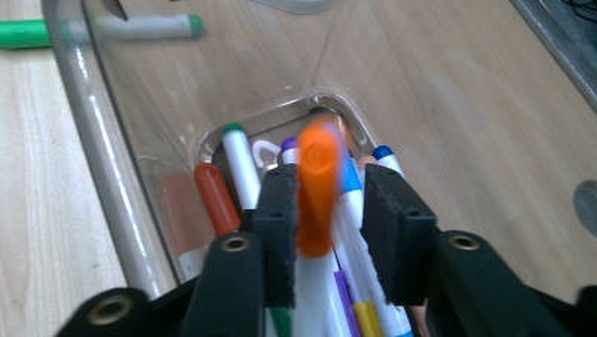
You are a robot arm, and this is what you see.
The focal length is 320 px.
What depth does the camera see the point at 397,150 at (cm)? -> 24.2
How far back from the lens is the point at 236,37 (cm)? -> 25.0
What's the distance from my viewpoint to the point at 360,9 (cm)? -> 27.9
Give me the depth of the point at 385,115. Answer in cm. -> 25.0
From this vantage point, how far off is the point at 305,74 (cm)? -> 24.9
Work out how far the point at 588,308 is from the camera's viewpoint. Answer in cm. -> 5.5
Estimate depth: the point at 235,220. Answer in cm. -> 18.9
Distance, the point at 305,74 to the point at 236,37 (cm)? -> 6.0
